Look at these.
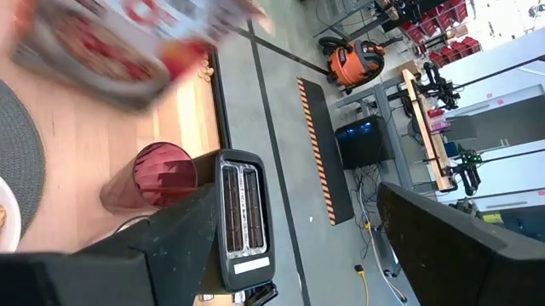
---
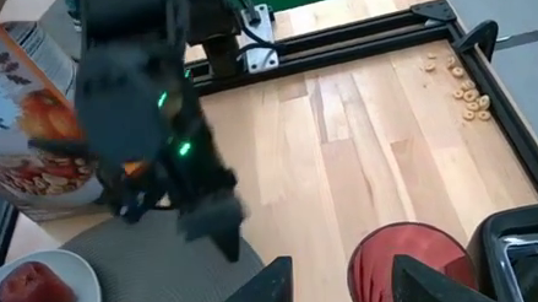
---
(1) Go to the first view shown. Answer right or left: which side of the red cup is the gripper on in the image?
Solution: Right.
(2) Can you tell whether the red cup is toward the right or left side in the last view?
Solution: Right.
